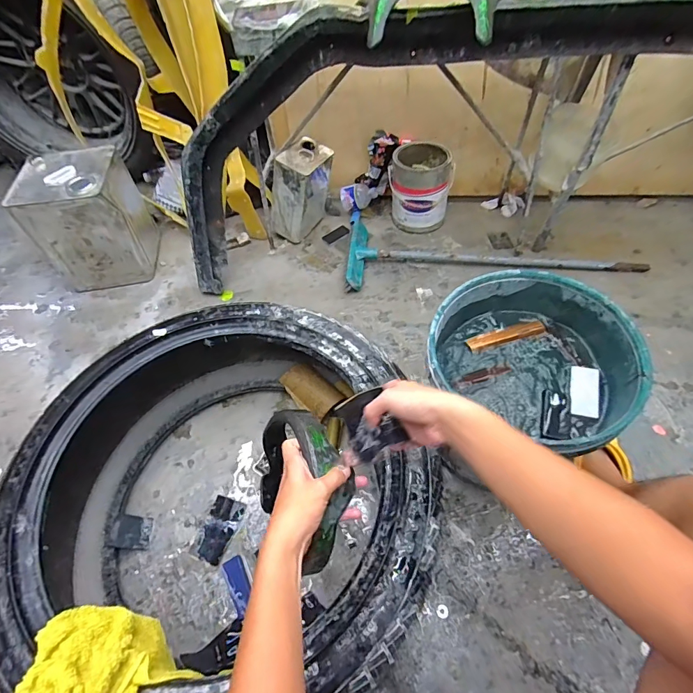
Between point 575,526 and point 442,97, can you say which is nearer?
point 575,526

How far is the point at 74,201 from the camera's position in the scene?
99.5cm

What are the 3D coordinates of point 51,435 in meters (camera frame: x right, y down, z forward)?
(-0.478, 0.144, 0.664)

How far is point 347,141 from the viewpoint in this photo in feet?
3.990

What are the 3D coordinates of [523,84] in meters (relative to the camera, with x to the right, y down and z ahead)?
(0.435, -0.641, 1.001)

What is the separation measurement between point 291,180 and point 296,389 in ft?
1.898

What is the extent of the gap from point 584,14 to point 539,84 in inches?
11.20

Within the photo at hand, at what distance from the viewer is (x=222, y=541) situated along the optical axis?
0.784 m

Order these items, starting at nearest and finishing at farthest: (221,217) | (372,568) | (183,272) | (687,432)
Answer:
(372,568), (687,432), (221,217), (183,272)

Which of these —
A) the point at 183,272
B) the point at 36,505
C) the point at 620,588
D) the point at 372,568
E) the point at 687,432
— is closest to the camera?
the point at 620,588

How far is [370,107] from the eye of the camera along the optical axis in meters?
1.168

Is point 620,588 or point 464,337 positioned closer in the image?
point 620,588

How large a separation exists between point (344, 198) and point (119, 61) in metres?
0.715

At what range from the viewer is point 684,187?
4.040ft

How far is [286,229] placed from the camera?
1.260 meters

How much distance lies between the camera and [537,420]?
649 millimetres

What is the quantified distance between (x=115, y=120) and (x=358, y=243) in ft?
3.432

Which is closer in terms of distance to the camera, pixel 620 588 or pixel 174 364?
pixel 620 588

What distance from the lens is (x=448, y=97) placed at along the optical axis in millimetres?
1149

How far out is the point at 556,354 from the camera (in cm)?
70.6

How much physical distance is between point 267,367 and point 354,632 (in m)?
0.598

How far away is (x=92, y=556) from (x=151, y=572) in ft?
0.367

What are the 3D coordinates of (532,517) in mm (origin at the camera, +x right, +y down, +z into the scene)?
(164, 150, 359)
